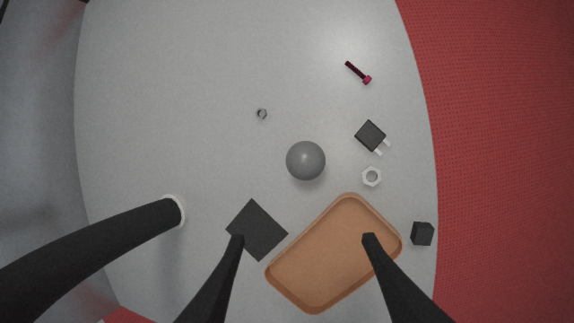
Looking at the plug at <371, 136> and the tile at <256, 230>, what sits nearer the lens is the plug.
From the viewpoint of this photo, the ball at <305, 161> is 13.6 inches away.
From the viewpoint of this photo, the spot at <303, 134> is 16.1 inches away.
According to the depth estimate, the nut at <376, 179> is 14.4 inches from the camera.
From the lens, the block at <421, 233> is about 13.1 inches away.
